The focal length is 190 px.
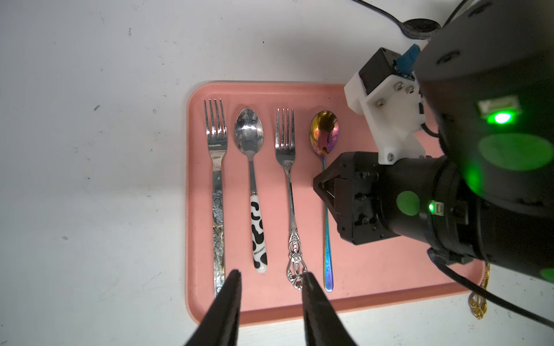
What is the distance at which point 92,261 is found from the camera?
21.4 centimetres

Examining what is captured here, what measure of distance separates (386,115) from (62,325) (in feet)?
1.227

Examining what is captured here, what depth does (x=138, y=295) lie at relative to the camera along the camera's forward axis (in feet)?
0.703

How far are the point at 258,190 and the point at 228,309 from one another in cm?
17.6

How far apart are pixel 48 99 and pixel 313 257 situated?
369 mm

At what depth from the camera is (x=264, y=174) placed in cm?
24.9

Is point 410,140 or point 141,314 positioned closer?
point 410,140

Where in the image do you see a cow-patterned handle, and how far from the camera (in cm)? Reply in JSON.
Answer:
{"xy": [258, 231], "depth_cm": 22.5}

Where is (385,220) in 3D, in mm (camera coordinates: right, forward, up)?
(84, 147, -36)

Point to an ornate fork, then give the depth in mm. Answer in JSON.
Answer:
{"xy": [285, 150], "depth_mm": 255}

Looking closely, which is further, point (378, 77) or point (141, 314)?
point (141, 314)

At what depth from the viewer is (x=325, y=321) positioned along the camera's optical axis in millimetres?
65

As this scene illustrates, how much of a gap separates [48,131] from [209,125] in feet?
0.606

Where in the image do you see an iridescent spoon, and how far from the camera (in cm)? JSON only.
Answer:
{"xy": [324, 132], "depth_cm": 24.3}

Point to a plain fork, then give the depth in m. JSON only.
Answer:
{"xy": [216, 150], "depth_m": 0.243}

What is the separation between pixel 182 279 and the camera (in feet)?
0.728

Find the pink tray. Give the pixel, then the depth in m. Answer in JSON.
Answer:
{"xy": [374, 270], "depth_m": 0.250}

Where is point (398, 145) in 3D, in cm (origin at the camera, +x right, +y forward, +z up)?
(9.8, 15.3, 1.7)

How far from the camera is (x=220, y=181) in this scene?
0.234m

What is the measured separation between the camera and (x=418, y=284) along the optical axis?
25.5 centimetres

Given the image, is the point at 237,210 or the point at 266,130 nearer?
the point at 237,210

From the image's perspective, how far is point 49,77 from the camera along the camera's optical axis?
9.32 inches
